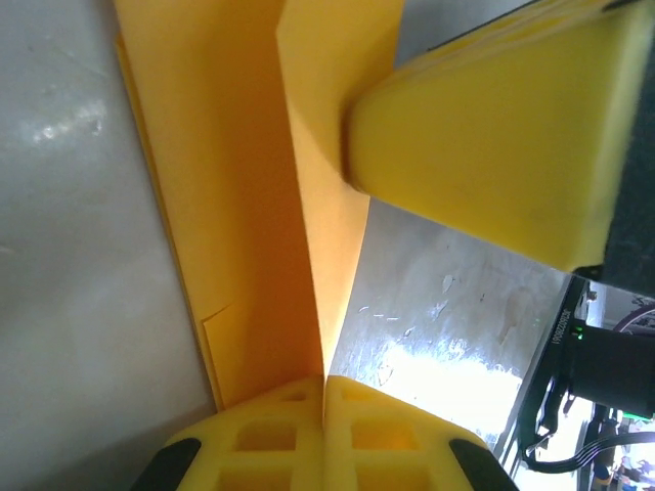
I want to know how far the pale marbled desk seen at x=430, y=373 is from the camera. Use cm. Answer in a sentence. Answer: The pale marbled desk seen at x=430, y=373 lies at roughly 15.2 cm from the camera.
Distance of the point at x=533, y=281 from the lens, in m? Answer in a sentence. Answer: The point at x=533, y=281 appears at a camera distance of 0.258 m.
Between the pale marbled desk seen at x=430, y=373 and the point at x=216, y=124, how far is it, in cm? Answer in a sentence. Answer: Between the point at x=216, y=124 and the pale marbled desk seen at x=430, y=373, the distance is 12.4 cm.
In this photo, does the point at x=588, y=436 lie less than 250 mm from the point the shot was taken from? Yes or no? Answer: No
